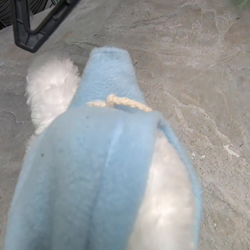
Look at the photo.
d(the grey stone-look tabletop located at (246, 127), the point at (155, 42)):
230 mm
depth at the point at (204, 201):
248 mm
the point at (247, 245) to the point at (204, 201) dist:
62 mm
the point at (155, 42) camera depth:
407 mm
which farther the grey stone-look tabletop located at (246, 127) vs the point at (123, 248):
The grey stone-look tabletop located at (246, 127)
